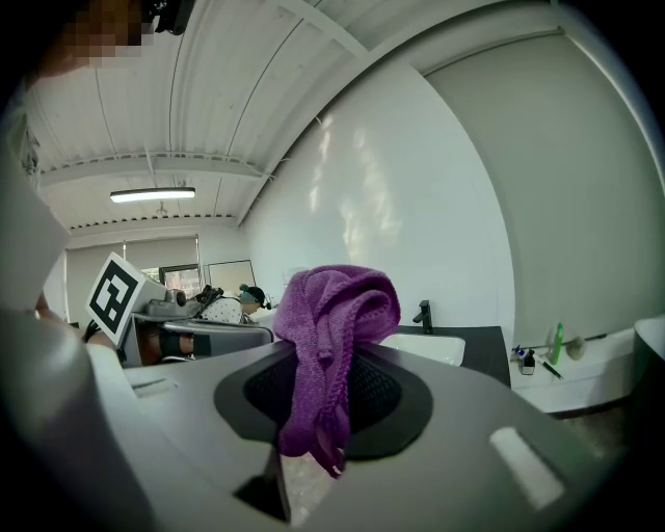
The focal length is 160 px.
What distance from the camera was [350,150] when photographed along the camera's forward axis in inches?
45.17

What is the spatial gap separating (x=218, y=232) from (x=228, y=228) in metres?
0.250

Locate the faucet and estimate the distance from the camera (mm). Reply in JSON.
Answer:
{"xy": [423, 315], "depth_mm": 809}

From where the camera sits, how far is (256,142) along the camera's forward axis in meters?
1.596

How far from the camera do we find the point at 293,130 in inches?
54.39

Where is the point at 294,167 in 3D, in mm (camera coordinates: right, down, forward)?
(-473, -1194, 1739)

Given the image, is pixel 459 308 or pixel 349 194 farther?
pixel 349 194

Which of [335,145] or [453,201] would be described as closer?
[453,201]

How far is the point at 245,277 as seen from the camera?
10.724 ft

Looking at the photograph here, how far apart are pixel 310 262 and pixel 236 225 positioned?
2.937m

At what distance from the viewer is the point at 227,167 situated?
5.627 ft

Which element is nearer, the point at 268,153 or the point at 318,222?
the point at 318,222

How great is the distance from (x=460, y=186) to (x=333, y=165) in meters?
1.063

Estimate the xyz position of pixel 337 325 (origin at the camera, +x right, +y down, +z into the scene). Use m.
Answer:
(0.003, 0.036, 0.089)

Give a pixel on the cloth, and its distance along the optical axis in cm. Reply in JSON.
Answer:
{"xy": [330, 333], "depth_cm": 8.8}

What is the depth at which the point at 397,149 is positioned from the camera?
2.897 feet

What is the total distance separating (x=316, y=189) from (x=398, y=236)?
3.237ft

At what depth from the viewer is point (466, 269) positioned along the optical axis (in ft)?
2.368

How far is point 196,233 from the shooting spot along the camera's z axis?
9.618 ft
